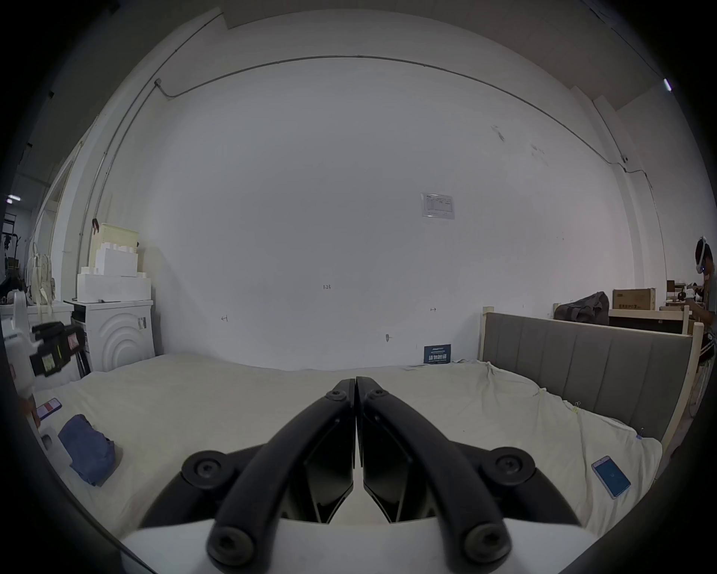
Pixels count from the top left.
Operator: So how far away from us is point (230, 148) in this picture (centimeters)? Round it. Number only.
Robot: 114
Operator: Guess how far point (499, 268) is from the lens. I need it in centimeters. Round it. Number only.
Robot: 121
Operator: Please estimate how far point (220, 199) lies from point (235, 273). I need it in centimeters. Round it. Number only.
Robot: 53
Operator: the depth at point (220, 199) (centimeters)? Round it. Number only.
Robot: 113
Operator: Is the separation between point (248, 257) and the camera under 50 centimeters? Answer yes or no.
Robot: No.
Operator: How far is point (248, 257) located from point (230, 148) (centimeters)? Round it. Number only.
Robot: 87
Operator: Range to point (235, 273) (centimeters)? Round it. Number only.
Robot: 113
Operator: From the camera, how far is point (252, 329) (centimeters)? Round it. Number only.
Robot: 112
